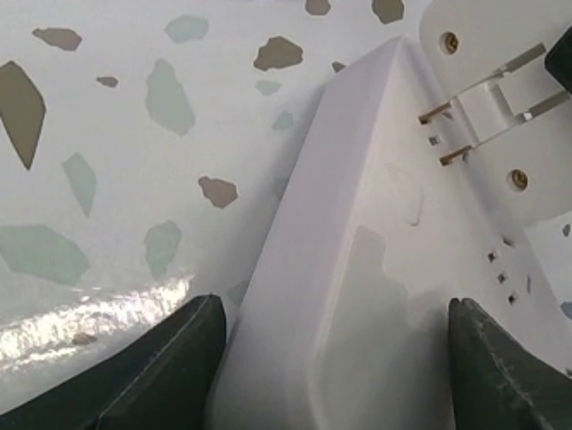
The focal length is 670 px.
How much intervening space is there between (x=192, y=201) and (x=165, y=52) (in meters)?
0.044

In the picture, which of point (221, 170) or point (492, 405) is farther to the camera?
point (221, 170)

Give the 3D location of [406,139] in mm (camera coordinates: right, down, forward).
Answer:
(31, -19, 166)

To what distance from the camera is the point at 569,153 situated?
0.510 feet

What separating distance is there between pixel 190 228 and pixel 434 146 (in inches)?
2.65

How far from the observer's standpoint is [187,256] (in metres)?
0.176

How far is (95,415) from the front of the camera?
0.287 ft

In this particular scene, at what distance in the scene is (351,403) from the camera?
0.125 metres

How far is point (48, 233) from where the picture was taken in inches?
6.37

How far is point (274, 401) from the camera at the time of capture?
12.1 cm

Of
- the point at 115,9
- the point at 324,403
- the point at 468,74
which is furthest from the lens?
the point at 115,9

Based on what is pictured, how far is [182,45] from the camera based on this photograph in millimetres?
194

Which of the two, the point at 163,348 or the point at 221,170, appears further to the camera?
the point at 221,170

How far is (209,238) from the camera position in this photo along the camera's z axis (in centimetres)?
18.0

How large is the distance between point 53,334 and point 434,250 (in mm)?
89

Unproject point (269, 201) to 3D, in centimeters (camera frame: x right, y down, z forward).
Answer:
(-0.4, -0.4, 19.2)

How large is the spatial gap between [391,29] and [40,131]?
127mm

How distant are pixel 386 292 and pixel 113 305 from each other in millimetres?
66

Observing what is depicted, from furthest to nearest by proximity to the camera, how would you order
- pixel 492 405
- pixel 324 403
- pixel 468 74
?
pixel 468 74 → pixel 324 403 → pixel 492 405

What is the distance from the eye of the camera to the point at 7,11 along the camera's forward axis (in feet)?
0.567

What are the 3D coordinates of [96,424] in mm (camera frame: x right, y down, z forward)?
(-23, 25, 84)

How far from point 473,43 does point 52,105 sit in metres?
0.105
